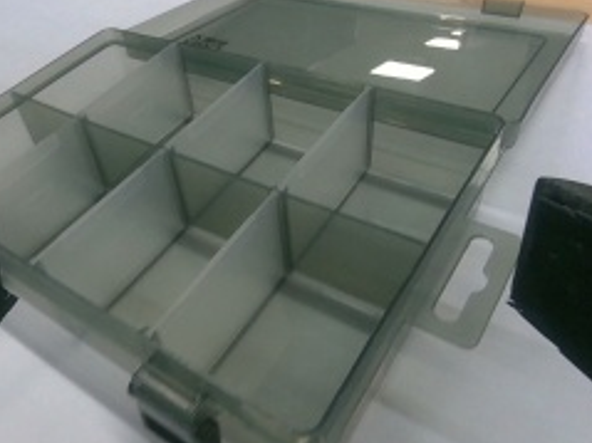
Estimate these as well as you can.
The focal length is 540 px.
1. Taking 50 cm as the threshold, is the box near 226,196 beyond it from the camera?
A: Yes
B: No
B
2. Taking 9 cm as the threshold, is pixel 23,332 beyond it from the camera?
A: Yes
B: No
A
3. Compare the depth of pixel 115,30 and pixel 504,199. Which is farther?
A: pixel 504,199
B: pixel 115,30
B
